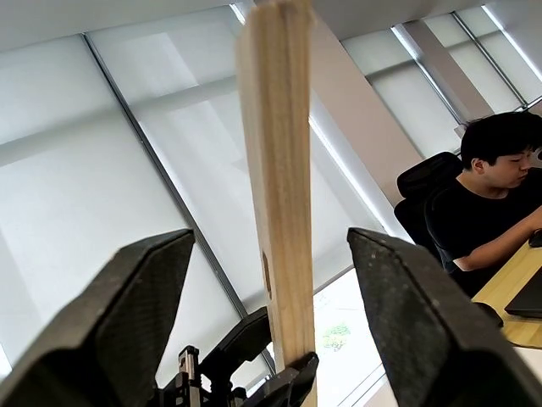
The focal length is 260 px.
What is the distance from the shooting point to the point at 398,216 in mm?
1490

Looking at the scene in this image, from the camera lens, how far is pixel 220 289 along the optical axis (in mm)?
1407

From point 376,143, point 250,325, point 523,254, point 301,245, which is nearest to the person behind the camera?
point 301,245

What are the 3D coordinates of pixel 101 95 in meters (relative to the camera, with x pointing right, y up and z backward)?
(-1.012, 0.737, -1.541)

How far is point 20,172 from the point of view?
1.315m

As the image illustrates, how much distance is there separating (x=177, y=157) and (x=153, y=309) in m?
1.649

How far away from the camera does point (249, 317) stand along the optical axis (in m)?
0.211

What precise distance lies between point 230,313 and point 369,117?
1.540 metres

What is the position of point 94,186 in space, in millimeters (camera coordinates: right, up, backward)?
(-942, 170, -1382)

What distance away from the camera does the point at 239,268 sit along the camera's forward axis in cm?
148.9

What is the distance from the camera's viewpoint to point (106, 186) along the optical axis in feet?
4.588

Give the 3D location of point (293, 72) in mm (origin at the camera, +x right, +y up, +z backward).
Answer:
(8, 49, -86)

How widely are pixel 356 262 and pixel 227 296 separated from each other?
1406 mm

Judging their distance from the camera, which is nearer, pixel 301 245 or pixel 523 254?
pixel 301 245

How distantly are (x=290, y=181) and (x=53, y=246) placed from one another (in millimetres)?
1577

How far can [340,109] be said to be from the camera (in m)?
1.734

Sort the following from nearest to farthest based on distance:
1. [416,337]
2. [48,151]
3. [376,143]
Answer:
[416,337] → [48,151] → [376,143]

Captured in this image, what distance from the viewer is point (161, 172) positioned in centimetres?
150.4

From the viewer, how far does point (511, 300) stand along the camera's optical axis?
54.6 cm

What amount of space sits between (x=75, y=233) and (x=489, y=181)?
180.8 centimetres

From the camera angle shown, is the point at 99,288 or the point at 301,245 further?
the point at 301,245

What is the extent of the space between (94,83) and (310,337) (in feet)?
6.528

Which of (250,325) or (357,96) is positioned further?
(357,96)
